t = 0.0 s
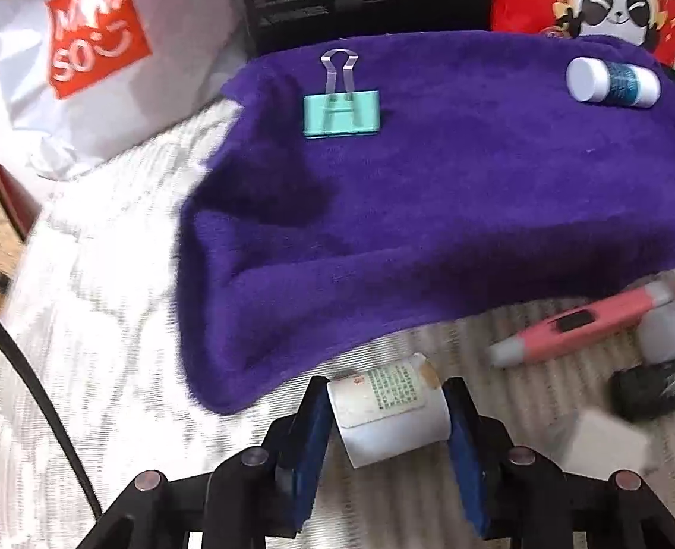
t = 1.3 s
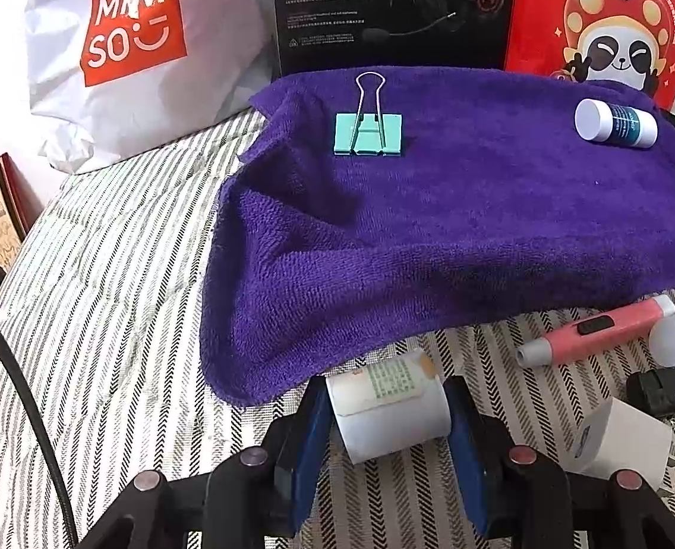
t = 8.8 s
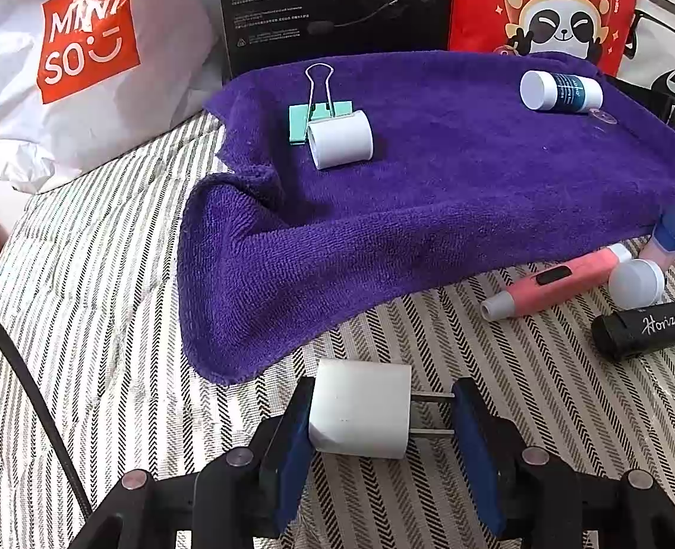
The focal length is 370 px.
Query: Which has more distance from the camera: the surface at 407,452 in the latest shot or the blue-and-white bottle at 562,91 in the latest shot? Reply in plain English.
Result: It's the blue-and-white bottle at 562,91 in the latest shot.
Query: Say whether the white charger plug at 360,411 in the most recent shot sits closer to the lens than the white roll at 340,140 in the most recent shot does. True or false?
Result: True
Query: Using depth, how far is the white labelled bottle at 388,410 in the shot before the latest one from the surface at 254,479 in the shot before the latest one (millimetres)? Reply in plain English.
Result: About 41 millimeters.
